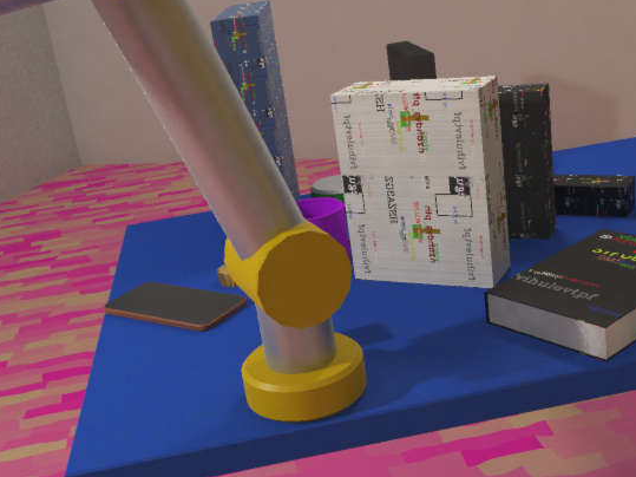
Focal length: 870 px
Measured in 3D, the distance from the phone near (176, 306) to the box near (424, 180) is 30.5 cm.
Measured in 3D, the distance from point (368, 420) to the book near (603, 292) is 25.1 cm.
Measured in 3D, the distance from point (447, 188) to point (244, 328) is 25.4 cm.
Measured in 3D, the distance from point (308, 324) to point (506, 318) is 22.2 cm.
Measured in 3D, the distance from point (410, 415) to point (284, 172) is 46.1 cm.
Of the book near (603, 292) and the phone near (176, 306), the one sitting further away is the phone.
